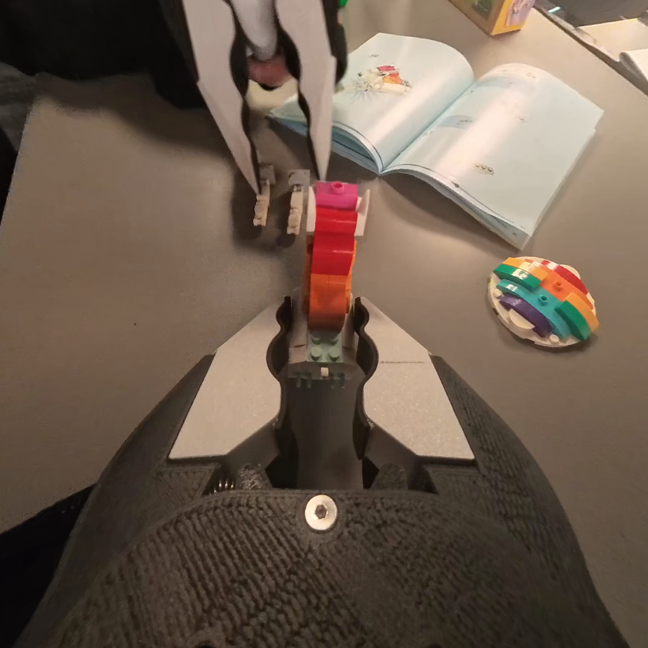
How far apart, point to point, are the spot at (622, 73) and the spot at (437, 388)?
A. 0.450 metres
B. 0.223 metres
A. 0.450 metres
If I'm looking through this camera, how far away is the spot at (504, 280)?
A. 0.176 metres
B. 0.267 metres
A. 0.176 metres
Let me know the depth of the spot at (541, 327).
A. 0.244 metres
B. 0.161 metres
C. 0.369 metres
B. 0.161 metres
If I'm looking through this camera, how far away is the spot at (167, 184)?
A. 0.372 metres
B. 0.637 metres
C. 0.218 metres
D. 0.127 metres
C. 0.218 metres
how far away is the spot at (296, 474) from the camera in this shot
A. 0.246 metres
B. 0.137 metres
C. 0.076 metres
D. 0.042 metres
B. 0.137 metres
